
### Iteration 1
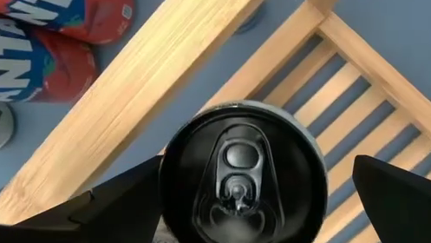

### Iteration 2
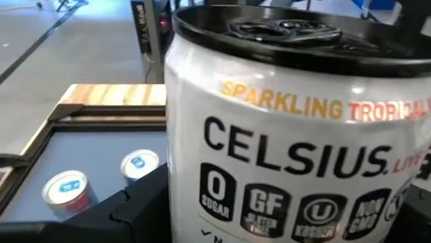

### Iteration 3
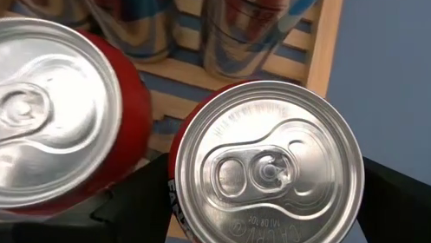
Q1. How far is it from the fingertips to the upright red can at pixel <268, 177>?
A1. about 2.6 centimetres


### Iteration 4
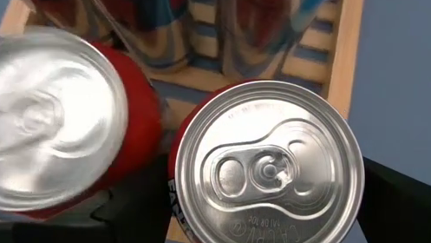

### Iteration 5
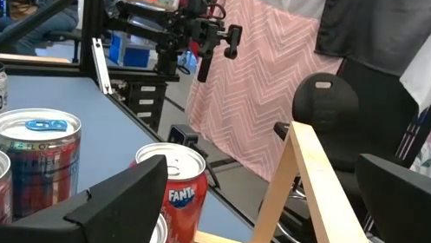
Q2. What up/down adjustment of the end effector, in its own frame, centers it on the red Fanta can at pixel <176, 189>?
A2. 6.5 centimetres down

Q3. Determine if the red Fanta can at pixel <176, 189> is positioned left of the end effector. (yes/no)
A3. yes

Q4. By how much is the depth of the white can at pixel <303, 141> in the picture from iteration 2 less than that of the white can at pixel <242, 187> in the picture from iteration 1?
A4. 3.7 centimetres

